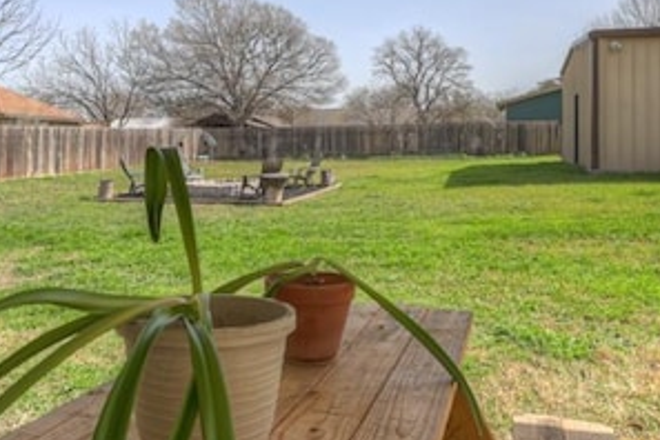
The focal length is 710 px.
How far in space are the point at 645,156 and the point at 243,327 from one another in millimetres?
11567

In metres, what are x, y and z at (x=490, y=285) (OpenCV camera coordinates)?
(1.09, 0.43, 5.07)

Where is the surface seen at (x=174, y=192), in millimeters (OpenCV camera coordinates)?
(-191, -35, 865)

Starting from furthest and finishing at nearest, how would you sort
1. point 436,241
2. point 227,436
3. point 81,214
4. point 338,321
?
point 81,214 → point 436,241 → point 338,321 → point 227,436

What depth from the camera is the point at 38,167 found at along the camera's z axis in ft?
50.2

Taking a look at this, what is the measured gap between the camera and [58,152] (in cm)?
1595

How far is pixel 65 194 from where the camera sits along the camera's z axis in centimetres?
1175

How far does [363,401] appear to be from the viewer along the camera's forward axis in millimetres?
1302

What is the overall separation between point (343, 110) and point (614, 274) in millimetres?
30308

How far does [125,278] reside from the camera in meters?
5.38

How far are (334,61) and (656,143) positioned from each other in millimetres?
23972

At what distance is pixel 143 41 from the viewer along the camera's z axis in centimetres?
3235

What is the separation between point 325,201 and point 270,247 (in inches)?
152

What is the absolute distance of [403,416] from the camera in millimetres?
1235

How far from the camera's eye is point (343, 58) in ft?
113

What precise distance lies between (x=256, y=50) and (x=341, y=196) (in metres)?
23.3

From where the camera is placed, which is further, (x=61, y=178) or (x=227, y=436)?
(x=61, y=178)

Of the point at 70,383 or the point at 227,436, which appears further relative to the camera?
the point at 70,383

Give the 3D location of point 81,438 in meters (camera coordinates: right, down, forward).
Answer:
(-0.39, 0.34, 1.13)

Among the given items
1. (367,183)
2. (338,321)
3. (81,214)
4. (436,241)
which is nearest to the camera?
(338,321)

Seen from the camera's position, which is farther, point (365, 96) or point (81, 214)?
point (365, 96)

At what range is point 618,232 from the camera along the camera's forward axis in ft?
22.1

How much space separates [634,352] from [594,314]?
616mm
